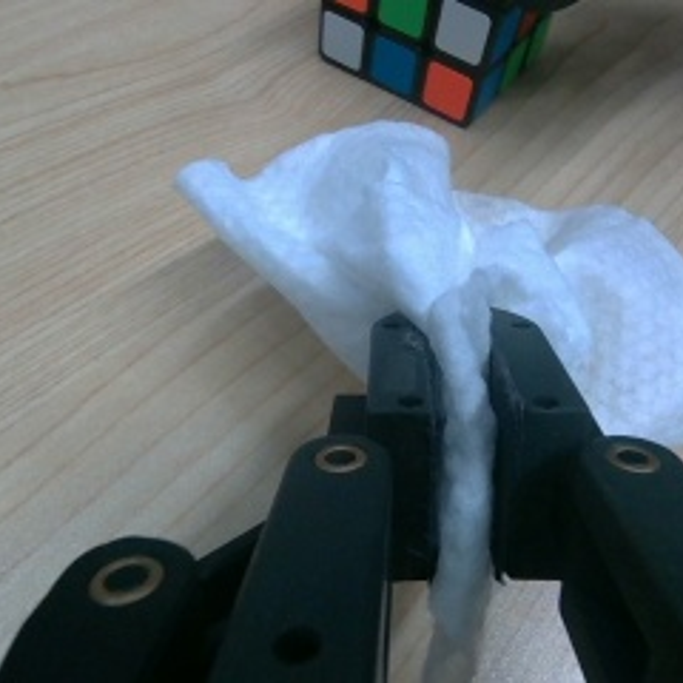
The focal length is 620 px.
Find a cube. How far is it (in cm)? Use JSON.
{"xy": [445, 49], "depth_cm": 17.3}
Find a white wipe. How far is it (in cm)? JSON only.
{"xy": [354, 226], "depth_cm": 10.2}
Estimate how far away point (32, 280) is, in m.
0.137
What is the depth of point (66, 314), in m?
0.133
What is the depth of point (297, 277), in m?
0.106
